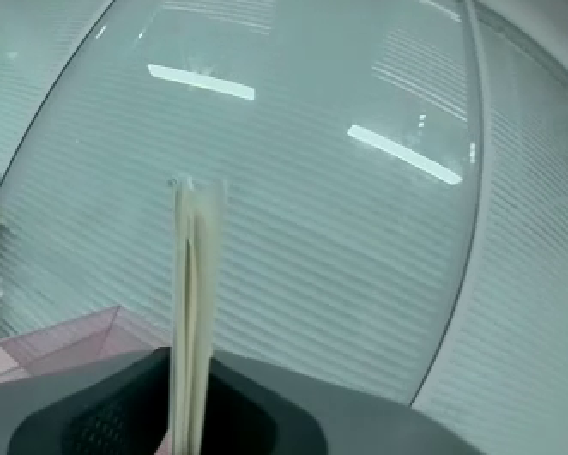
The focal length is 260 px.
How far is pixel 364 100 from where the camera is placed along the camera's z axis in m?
0.586

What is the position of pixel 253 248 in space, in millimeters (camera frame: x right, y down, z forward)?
(-56, 39, 490)

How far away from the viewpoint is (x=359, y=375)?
0.488 m

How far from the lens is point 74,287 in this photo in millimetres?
413

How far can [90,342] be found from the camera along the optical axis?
31.2 cm

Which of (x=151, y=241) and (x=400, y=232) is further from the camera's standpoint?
(x=400, y=232)

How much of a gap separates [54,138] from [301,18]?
0.741 m

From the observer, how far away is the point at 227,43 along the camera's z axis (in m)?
0.564

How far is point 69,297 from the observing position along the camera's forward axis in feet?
1.337

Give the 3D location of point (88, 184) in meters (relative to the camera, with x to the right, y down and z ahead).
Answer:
(-0.420, -0.094, 0.451)

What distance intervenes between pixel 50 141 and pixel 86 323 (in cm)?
49.7

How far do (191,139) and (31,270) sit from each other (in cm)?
48.6

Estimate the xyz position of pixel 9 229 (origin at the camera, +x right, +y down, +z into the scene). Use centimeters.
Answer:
(-65.2, 1.6, 39.4)

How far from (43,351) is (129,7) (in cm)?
94.3

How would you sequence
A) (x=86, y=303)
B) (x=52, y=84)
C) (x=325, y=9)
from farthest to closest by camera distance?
(x=325, y=9) → (x=52, y=84) → (x=86, y=303)

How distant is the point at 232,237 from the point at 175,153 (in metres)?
0.216

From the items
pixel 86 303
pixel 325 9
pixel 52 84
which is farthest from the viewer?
pixel 325 9

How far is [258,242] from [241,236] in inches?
1.36

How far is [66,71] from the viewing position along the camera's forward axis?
0.482m

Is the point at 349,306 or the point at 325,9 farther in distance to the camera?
the point at 325,9

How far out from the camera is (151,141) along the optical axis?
49.1cm

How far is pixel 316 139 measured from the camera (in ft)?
1.797
